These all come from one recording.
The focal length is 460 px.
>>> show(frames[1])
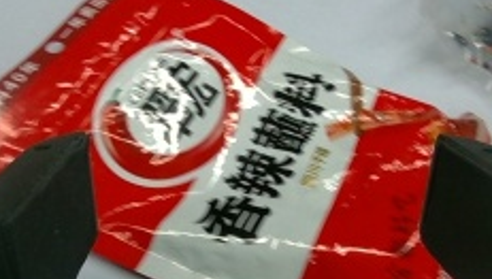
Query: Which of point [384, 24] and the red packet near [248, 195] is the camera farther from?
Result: point [384, 24]
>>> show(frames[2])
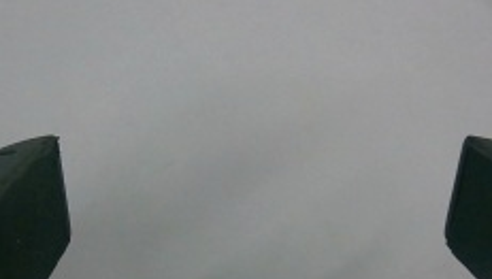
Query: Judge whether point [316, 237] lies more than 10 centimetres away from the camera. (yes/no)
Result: yes
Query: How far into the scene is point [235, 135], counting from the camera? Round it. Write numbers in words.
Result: sixteen centimetres
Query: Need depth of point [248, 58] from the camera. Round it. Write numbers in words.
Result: eighteen centimetres
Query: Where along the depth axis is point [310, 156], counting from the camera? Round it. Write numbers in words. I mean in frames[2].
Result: sixteen centimetres
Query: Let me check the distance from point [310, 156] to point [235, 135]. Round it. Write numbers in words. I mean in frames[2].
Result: three centimetres
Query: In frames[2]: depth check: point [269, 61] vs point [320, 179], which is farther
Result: point [269, 61]
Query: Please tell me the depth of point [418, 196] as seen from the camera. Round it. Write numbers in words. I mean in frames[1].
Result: nineteen centimetres
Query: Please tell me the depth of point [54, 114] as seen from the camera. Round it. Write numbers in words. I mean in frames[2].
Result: sixteen centimetres
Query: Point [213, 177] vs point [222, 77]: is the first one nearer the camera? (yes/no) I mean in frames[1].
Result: yes
